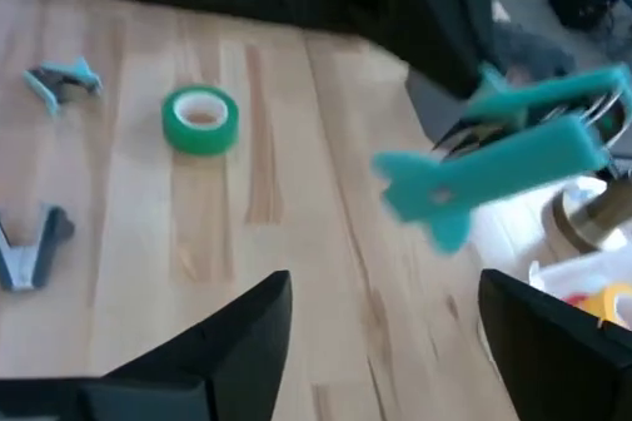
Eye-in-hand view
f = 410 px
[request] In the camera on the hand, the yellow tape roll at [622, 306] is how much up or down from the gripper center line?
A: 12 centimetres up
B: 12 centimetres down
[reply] B
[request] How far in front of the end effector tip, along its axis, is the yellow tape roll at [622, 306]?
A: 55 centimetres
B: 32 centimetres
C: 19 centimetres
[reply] C
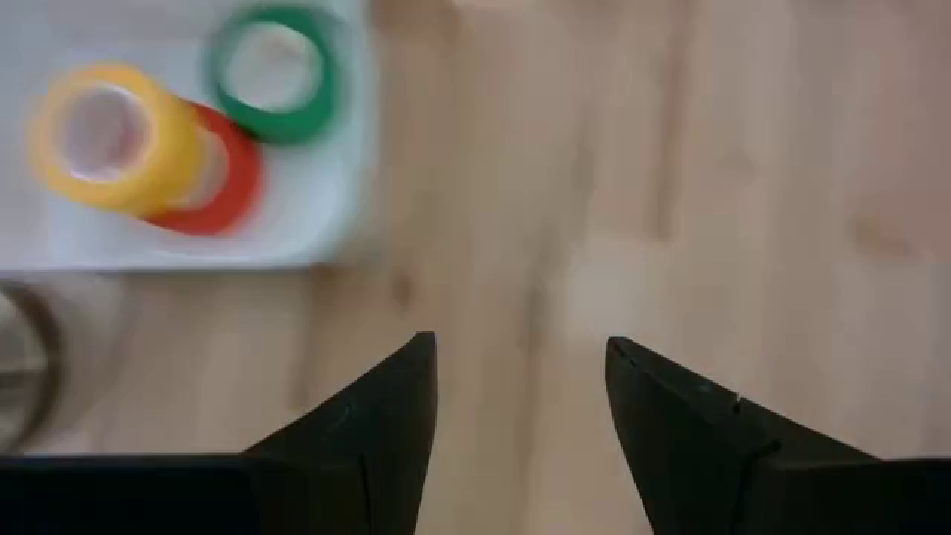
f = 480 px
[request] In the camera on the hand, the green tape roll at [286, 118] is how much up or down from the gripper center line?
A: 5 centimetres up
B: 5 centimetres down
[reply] A
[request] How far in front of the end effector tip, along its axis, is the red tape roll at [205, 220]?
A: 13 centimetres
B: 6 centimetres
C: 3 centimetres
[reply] A
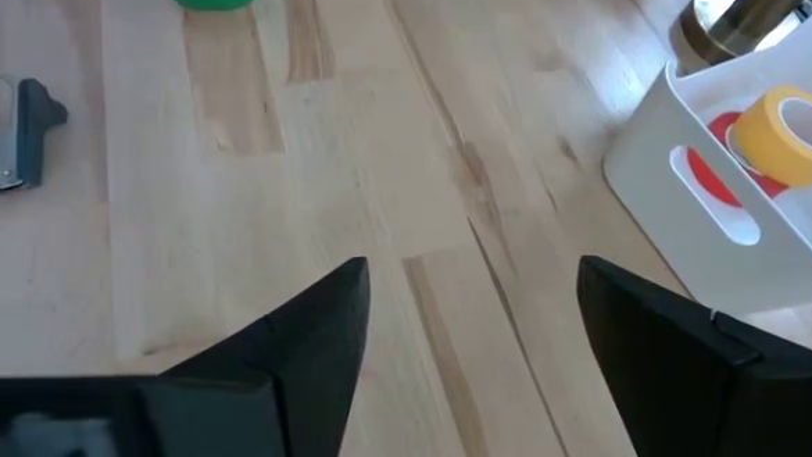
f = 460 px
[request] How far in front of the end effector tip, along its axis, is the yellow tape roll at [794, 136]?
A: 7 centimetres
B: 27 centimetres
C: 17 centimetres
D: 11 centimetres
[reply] C
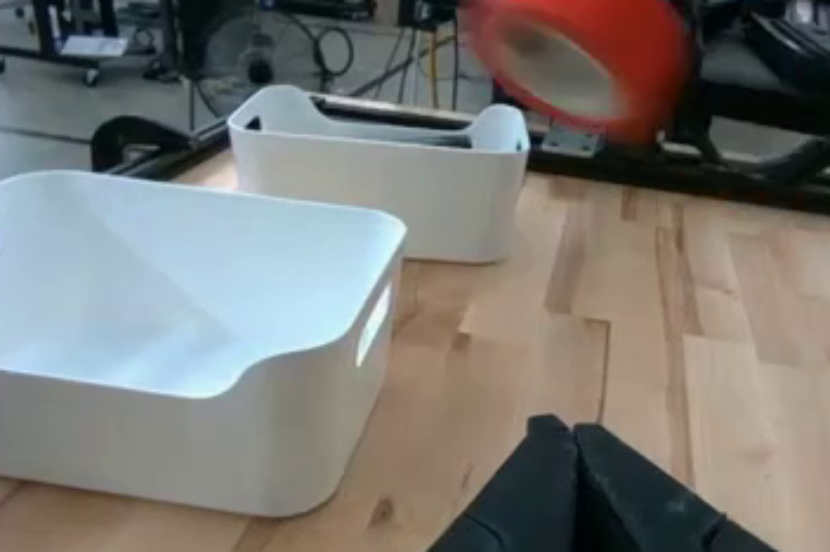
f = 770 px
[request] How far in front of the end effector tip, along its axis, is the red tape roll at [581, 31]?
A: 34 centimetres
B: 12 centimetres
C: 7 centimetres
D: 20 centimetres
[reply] B
